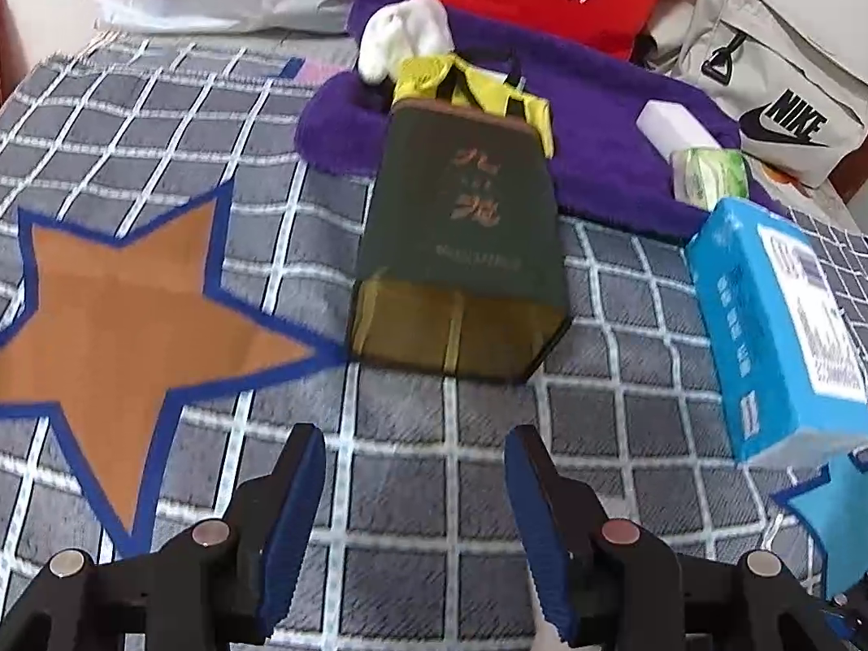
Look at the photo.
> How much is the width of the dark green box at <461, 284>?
3.0 in
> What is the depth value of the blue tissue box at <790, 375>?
7.6 in
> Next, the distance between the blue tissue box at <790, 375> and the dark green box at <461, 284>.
6.9 in
